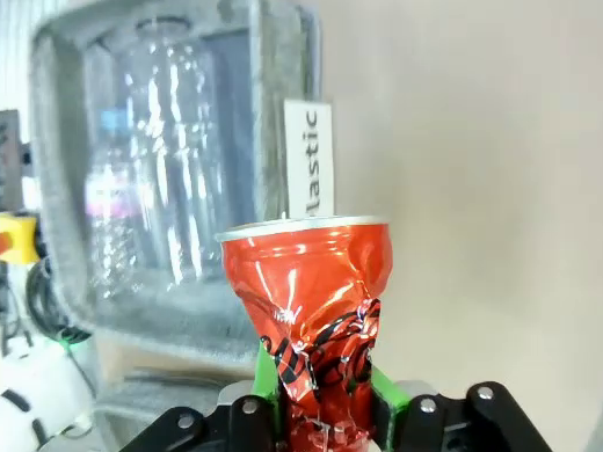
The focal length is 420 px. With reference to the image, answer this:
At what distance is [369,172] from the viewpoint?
0.343 m

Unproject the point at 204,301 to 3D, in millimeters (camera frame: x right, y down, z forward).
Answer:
(-89, 69, 373)

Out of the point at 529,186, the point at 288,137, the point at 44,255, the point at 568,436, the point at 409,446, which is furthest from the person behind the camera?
the point at 44,255

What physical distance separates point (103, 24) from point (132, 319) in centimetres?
27.2

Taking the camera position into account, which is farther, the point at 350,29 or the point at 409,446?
the point at 350,29

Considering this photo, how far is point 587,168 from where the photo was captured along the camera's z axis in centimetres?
29.9

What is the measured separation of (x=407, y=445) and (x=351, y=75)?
0.298 m

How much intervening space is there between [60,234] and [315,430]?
0.333 metres

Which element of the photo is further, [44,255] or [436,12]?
[44,255]

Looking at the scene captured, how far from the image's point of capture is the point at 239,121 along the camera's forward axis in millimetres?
347

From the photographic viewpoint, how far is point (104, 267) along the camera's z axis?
35.2cm

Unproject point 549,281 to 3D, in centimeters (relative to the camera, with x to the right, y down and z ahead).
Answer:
(22.1, 4.7, 32.9)

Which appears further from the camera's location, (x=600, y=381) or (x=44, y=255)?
(x=44, y=255)

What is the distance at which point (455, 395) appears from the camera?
0.373 m

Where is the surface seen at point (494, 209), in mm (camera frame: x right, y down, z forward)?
(161, -15, 327)

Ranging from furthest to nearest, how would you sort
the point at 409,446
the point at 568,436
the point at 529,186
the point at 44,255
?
1. the point at 44,255
2. the point at 568,436
3. the point at 529,186
4. the point at 409,446

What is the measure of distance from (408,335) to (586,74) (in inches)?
11.15

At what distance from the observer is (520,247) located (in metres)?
0.329

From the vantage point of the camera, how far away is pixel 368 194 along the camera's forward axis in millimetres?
347

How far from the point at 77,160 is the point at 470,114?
1.144ft

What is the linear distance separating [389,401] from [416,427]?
1.5 cm

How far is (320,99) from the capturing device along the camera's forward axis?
33.4 centimetres

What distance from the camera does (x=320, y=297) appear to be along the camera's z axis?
3.88 inches
